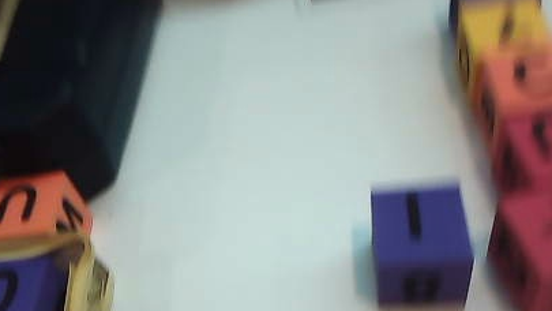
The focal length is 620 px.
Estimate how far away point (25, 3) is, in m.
0.48
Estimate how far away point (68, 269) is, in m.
0.40
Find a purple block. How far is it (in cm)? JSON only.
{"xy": [424, 261], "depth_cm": 33.4}
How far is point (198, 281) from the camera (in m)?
0.41
